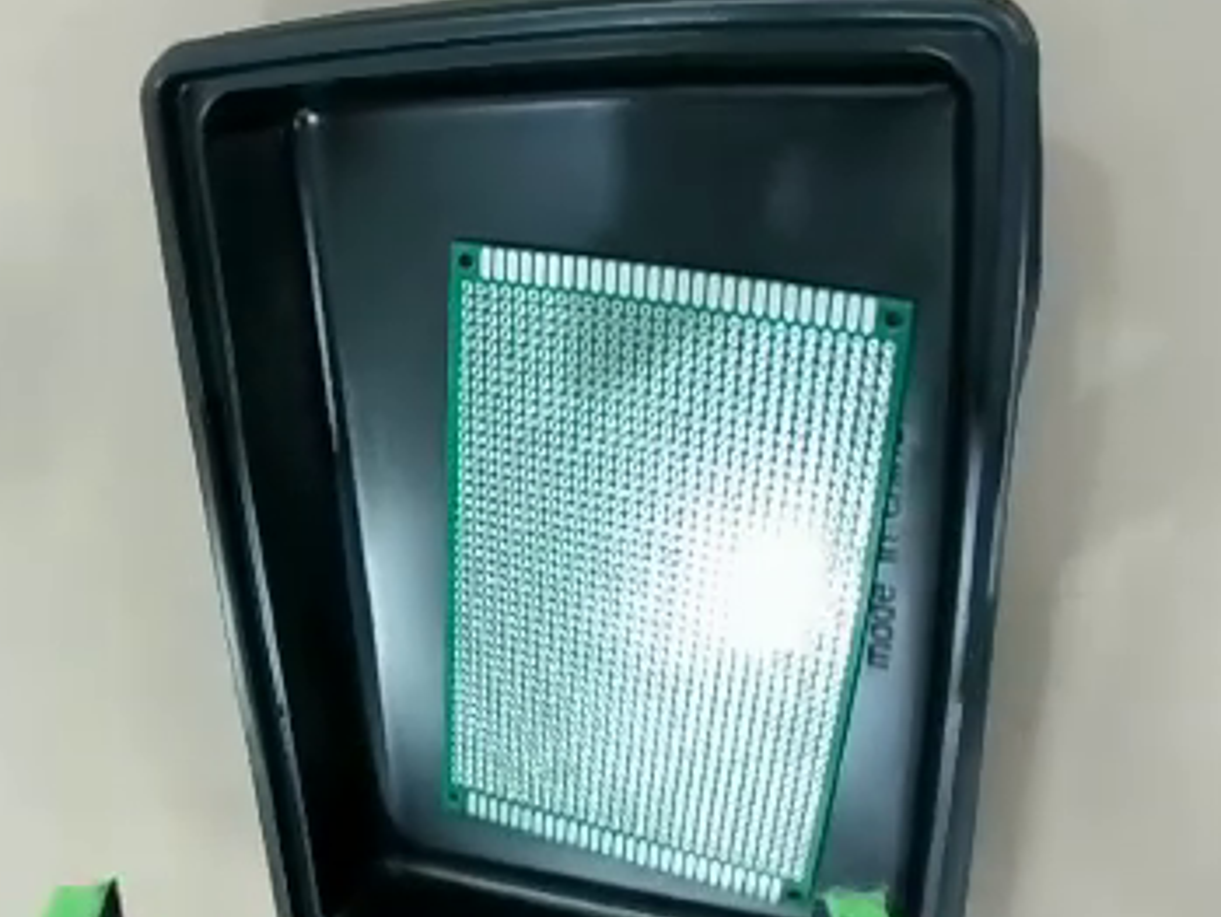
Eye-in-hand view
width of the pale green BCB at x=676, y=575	8 centimeters.
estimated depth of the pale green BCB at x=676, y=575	22 centimeters.
